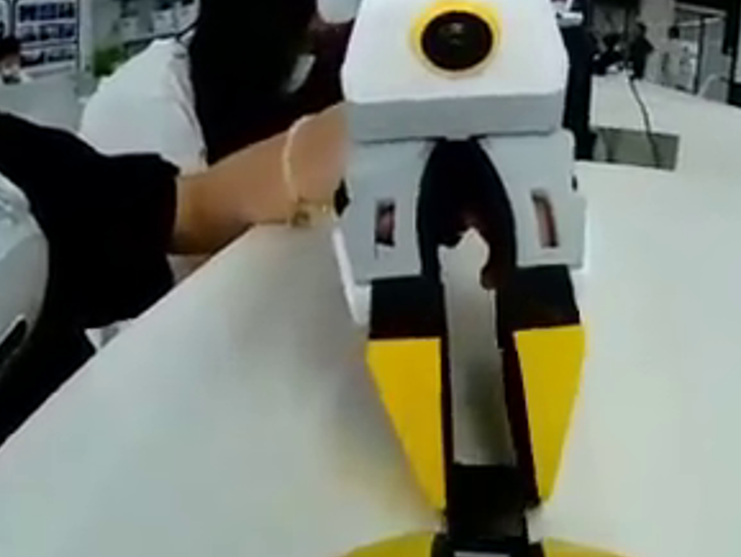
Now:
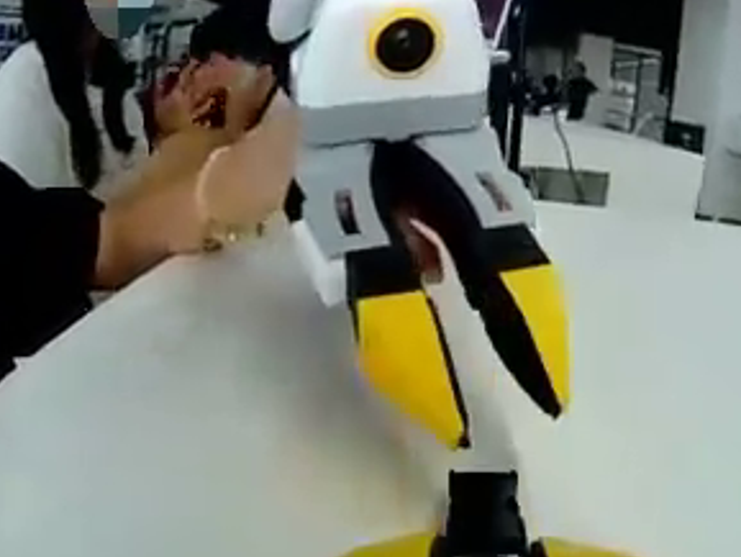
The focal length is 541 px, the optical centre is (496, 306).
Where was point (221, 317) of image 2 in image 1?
[312, 289]
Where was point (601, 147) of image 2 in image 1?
[669, 108]
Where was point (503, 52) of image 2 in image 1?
[576, 14]
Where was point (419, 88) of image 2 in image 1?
moved
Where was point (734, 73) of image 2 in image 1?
out of view
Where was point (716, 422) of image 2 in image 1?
out of view
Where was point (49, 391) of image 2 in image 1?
[133, 374]
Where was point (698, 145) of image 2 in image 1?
out of view
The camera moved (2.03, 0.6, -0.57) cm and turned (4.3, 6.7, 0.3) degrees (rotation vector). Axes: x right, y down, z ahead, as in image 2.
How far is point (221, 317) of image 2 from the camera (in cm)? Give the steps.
Same point in image 1: (312, 289)
Lens distortion: too large to triangulate
Estimated depth ≈ 27.0 cm
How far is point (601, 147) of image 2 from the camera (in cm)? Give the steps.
Same point in image 1: (669, 108)
Lens distortion: too large to triangulate
Estimated depth ≈ 207.2 cm
